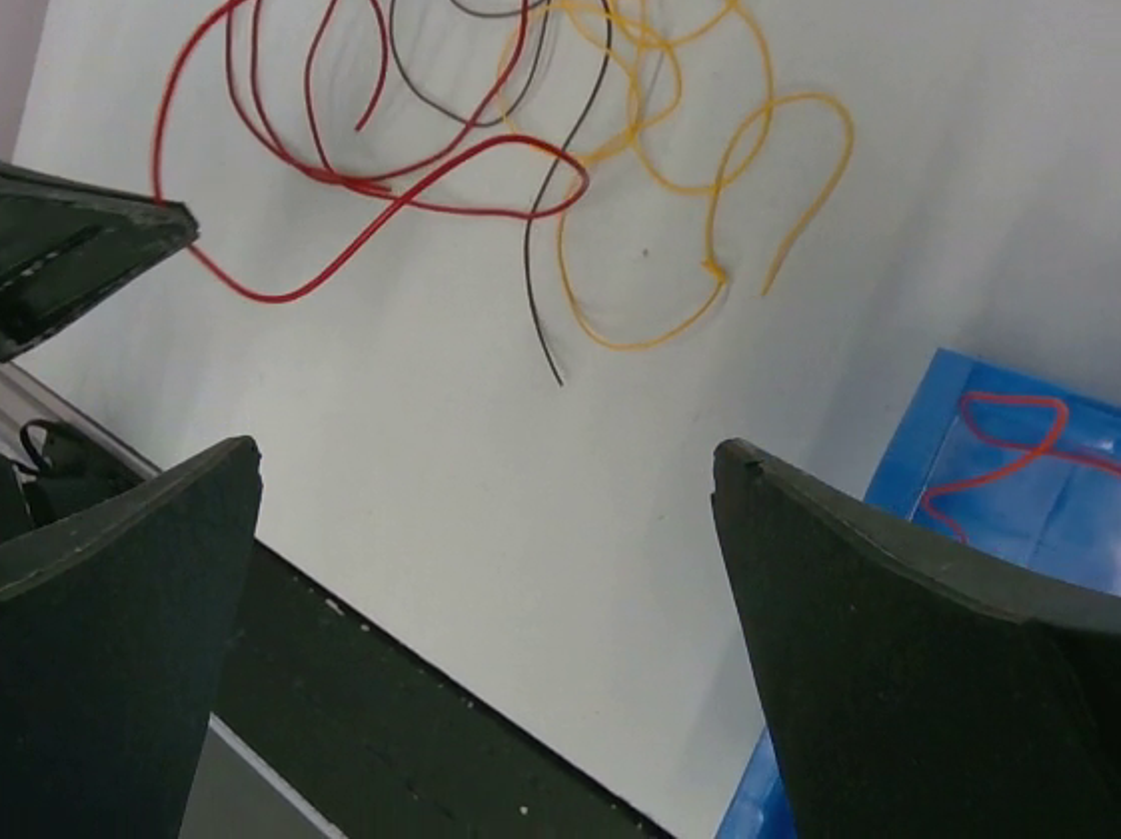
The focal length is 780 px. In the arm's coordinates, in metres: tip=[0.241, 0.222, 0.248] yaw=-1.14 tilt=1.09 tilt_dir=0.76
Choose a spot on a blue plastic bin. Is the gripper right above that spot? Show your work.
Blue plastic bin: pixel (1048, 518)
Going straight down, the gripper lands at: (766, 447)
Offset right in the image ≈ 0.100 m
Offset up in the image ≈ -0.026 m
Image right, in the arm's axes = (cos(yaw), sin(yaw)) = (cos(-1.14), sin(-1.14)) = (0.418, -0.909)
Image up, in the arm's axes = (-sin(yaw), cos(yaw)) = (0.909, 0.418)
Move = offset right · image right + offset up · image up = 0.100 · (0.418, -0.909) + (-0.026) · (0.909, 0.418) = (0.018, -0.102) m
Target = tip + move = (0.241, 0.222) + (0.018, -0.102) = (0.259, 0.120) m
Length of the move = √(0.018² + (-0.102)²) = 0.104 m
Lined up (within 0.02 m)? 0.104 ≥ 0.02, so no
